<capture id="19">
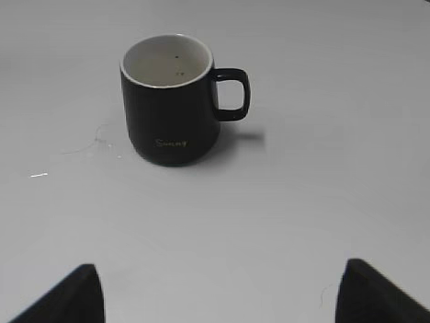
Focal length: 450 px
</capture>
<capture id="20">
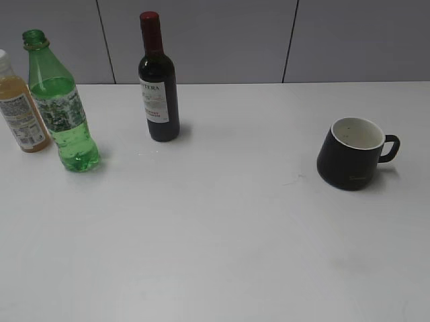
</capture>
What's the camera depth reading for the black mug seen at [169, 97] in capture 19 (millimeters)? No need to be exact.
368 mm
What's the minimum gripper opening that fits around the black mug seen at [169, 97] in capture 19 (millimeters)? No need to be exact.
112 mm
